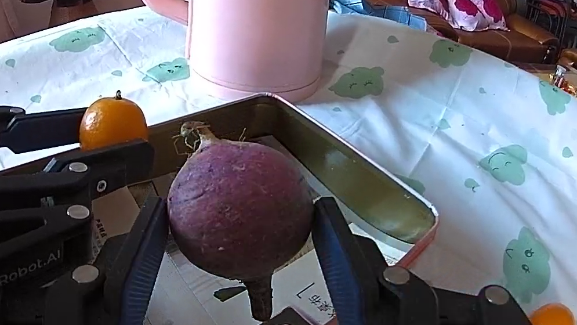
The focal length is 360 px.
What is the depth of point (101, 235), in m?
0.186
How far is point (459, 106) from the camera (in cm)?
30.6
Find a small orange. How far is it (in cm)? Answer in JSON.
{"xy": [116, 120], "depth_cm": 15.9}
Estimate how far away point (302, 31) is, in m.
0.305
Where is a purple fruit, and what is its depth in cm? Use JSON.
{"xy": [241, 206], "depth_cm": 9.6}
